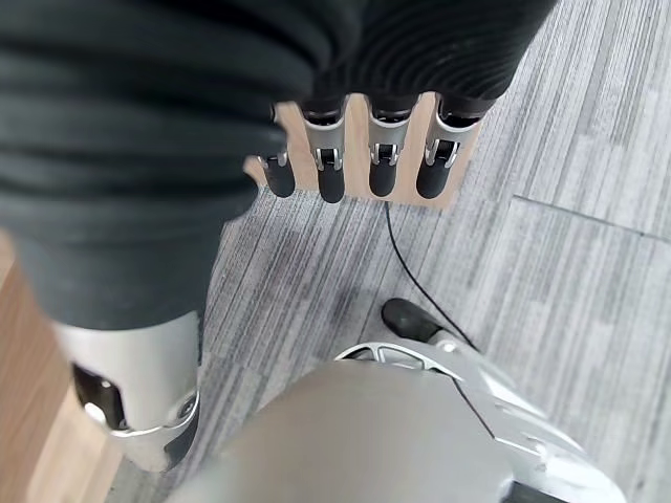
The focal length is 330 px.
- Identify the one closer to the camera: pixel x=383, y=126 or pixel x=305, y=266.
- Pixel x=383, y=126.
- How far is pixel x=492, y=146 to pixel x=317, y=288?
- 445 mm.
- When you look at this photo, can you tell me which of the two, pixel x=317, y=288 or pixel x=543, y=477, is positioned farther away from the camera that took it?
- Pixel x=317, y=288.
- Of pixel x=492, y=146 and pixel x=239, y=464, which lies nearer to the camera?
- Pixel x=239, y=464.
- Determine whether pixel x=413, y=89 is positioned at a distance of less than 40 mm from the camera. (Y/N)
- N.
